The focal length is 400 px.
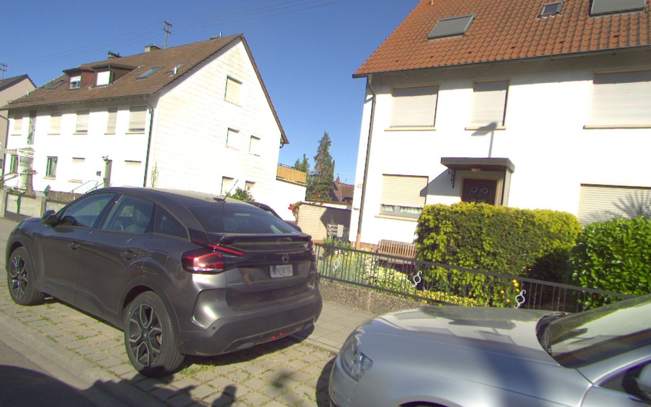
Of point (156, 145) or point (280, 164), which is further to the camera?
point (280, 164)

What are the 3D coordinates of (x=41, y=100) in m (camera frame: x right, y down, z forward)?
(-18.72, -6.52, 27.83)

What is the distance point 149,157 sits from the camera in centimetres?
2006

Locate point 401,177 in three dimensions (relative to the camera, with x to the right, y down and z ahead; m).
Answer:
(2.41, -0.78, 12.59)

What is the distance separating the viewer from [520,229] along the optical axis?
248 inches

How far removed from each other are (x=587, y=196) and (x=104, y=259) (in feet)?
34.3

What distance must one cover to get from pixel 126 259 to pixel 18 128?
32806 mm

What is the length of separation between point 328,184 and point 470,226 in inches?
1611

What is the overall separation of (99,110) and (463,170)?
20643mm

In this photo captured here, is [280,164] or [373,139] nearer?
[373,139]

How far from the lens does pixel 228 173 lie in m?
23.7

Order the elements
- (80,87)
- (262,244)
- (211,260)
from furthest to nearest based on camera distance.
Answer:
(80,87), (262,244), (211,260)

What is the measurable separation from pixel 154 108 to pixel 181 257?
18870 mm

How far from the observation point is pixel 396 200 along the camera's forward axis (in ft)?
41.5

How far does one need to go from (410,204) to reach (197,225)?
9691 millimetres

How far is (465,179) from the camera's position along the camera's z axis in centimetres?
1149

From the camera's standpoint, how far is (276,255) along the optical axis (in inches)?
139

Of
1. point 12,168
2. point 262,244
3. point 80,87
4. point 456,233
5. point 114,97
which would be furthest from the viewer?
point 12,168

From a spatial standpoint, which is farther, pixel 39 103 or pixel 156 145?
pixel 39 103

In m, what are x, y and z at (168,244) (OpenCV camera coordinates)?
(-1.29, 0.33, 3.37)

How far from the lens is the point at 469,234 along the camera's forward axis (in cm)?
654

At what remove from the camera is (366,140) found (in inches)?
526

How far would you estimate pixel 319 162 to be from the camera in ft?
158
